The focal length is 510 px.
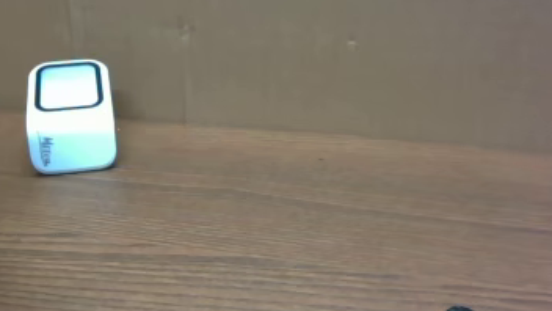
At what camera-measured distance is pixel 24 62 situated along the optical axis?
632 mm

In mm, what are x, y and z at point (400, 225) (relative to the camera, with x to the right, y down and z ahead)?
(106, 61, 469)

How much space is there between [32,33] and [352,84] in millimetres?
407

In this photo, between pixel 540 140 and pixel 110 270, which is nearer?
pixel 110 270

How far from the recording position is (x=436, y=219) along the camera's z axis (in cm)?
48.1

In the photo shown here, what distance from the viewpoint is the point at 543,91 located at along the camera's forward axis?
0.594 metres

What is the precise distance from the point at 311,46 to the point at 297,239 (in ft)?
0.820

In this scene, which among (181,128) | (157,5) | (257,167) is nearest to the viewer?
(257,167)

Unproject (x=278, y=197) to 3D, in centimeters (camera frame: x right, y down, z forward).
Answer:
(0.0, 4.0, 49.6)

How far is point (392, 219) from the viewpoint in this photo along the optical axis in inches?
18.74

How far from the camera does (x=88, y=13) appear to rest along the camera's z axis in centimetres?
59.7

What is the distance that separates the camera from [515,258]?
437 millimetres

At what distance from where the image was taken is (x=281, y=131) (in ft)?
2.099

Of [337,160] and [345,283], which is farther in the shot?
[337,160]

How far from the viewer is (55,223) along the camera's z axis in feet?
1.414

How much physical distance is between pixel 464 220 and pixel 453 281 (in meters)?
0.092

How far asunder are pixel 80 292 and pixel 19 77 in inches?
16.05

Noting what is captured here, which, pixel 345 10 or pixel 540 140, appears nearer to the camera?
pixel 345 10

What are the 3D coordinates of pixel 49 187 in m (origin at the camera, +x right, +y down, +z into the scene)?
(-0.228, 0.033, 0.485)

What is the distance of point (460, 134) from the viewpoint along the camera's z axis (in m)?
0.622

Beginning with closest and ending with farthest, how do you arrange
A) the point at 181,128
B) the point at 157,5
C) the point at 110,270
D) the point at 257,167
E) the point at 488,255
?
the point at 110,270 < the point at 488,255 < the point at 257,167 < the point at 157,5 < the point at 181,128

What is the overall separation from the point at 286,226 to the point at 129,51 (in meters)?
0.315

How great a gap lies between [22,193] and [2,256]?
0.101 meters
